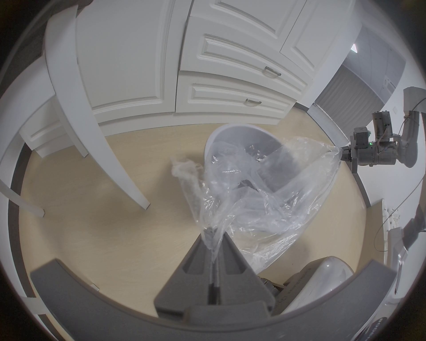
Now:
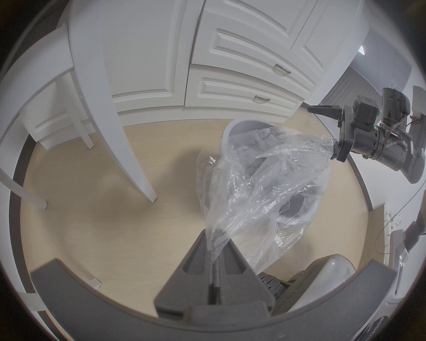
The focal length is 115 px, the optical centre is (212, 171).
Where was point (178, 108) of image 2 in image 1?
[168, 114]
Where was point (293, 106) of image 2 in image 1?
[285, 108]
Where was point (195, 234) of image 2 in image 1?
[189, 238]
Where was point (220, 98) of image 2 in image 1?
[210, 103]
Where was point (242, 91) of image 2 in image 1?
[232, 95]
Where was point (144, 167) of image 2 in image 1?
[136, 175]
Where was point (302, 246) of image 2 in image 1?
[298, 248]
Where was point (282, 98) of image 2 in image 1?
[273, 100]
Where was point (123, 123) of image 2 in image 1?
[115, 131]
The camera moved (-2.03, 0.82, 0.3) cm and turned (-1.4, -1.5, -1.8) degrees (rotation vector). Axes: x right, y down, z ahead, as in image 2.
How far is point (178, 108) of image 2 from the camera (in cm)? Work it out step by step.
Same point in image 1: (168, 114)
Lens distortion: too large to triangulate
Depth ≈ 45.1 cm
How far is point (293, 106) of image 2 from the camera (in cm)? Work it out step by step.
Same point in image 1: (285, 108)
Lens distortion: too large to triangulate
Depth ≈ 63.9 cm
